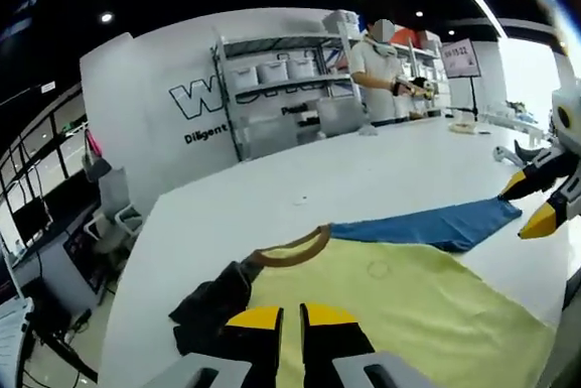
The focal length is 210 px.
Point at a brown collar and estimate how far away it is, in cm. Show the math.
Position in the image: (321, 234)
Edges: (260, 263), (329, 237)
Span in the image = sqrt((329 - 260)**2 + (263 - 237)**2) = 74 px
True span ~ 12.0 cm
Distance from the camera = focal length * true span / span in the image = 210 * 12.0 / 74 = 34.1 cm
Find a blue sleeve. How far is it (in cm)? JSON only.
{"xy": [453, 229], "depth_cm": 27.9}
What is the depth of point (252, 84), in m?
1.896
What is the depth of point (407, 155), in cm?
65.2
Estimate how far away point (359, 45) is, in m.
1.181
